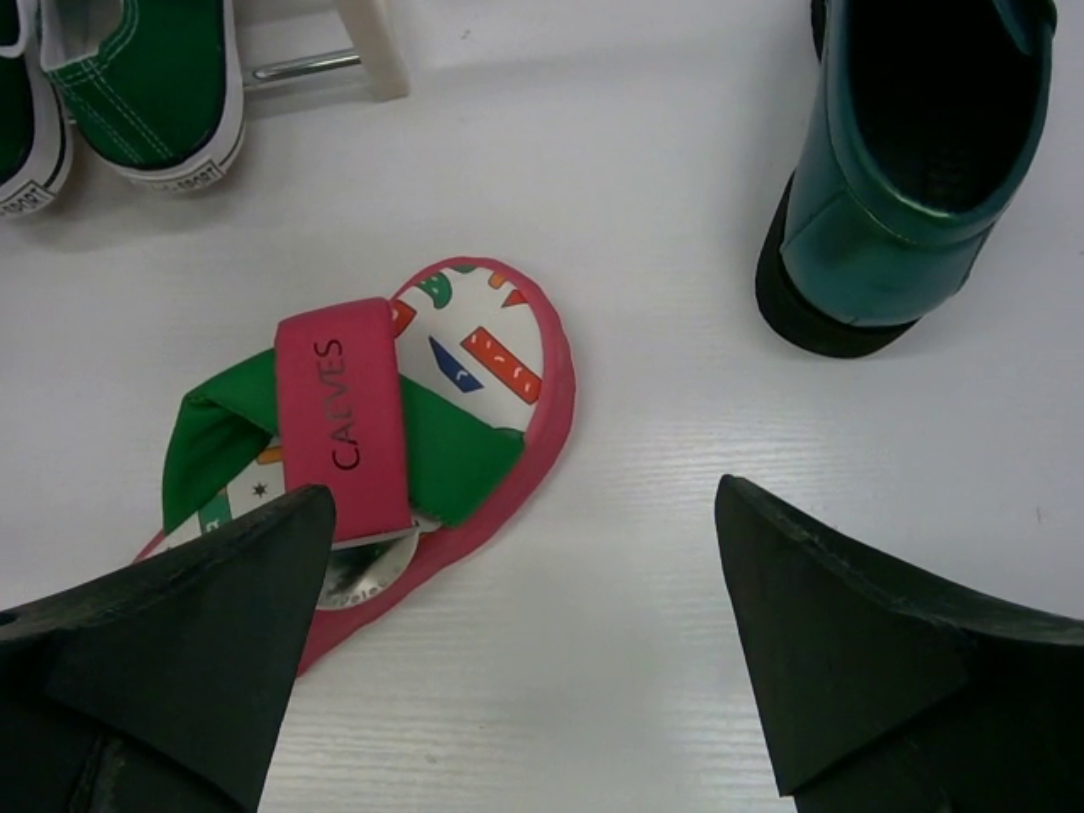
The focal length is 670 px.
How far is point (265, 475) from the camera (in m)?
0.28
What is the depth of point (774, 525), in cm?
11.2
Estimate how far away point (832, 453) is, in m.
0.30
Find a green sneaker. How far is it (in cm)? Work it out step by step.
Position in the image: (144, 71)
Edge pixels: (63, 95), (243, 95)
Size in pixels = 243 − 63 = 180 px
Physical size ≈ 7.7 cm
Depth = focal length × physical size ÷ size in pixels = 670 × 7.7 ÷ 180 = 28.7 cm
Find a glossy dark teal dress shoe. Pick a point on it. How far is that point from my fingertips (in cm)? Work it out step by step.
Where the fingertips would meet: pixel (521, 498), depth ≈ 14.9 cm
Glossy dark teal dress shoe: pixel (927, 119), depth ≈ 28.2 cm
Ahead = object depth − fingertip depth = 28.2 − 14.9 = 13.3 cm
Right of the fingertips ≈ 16.8 cm
Down from the fingertips ≈ -14.4 cm
Distance = √(ahead² + right² + down²) = √(13.3² + 16.8² + (-14.4)²) = 25.8 cm
